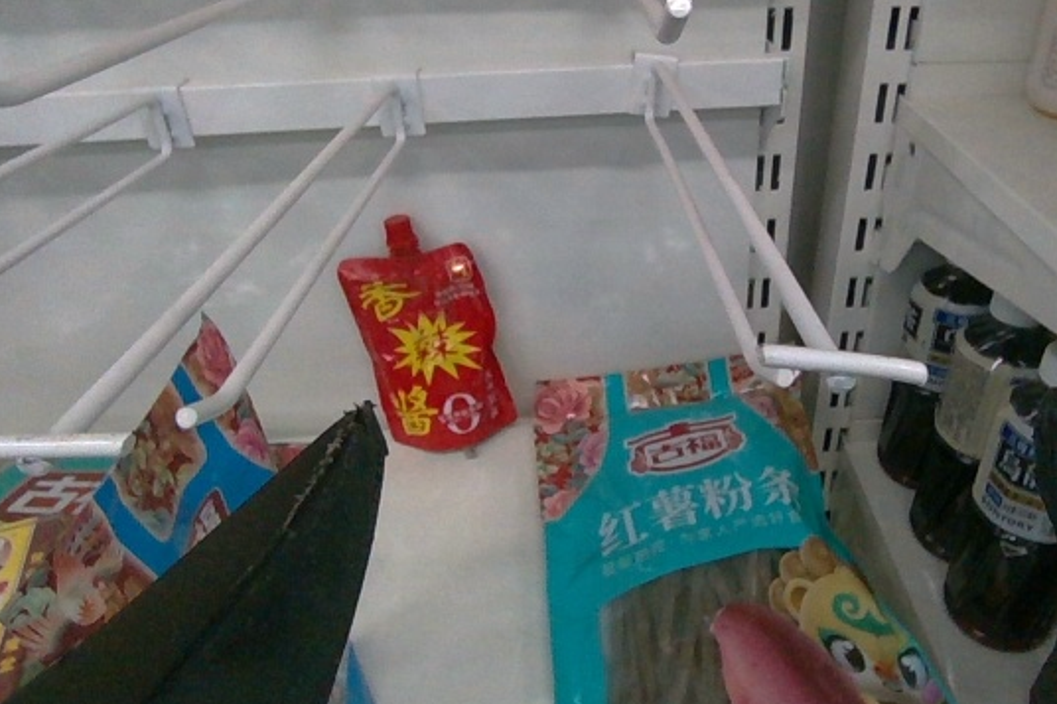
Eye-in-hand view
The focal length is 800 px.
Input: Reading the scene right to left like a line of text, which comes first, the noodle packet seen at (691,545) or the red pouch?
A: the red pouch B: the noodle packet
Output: B
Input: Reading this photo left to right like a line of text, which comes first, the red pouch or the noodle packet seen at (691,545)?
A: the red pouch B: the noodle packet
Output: A
